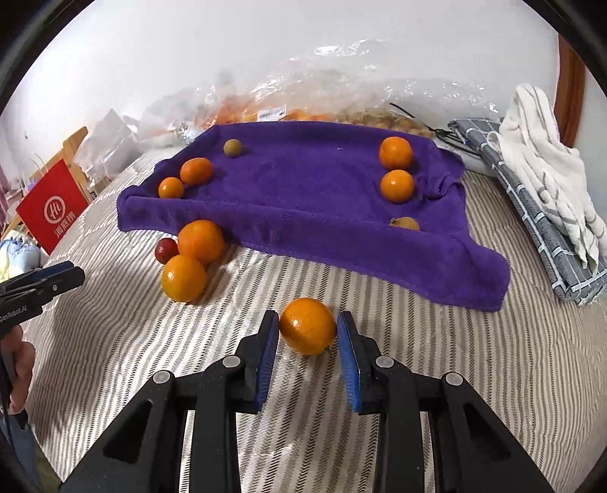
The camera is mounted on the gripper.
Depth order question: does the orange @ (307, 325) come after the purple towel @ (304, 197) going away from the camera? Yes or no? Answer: no
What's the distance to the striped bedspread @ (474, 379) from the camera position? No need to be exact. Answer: 106mm
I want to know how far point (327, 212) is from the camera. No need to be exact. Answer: 205mm
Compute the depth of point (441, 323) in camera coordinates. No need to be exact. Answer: 136mm
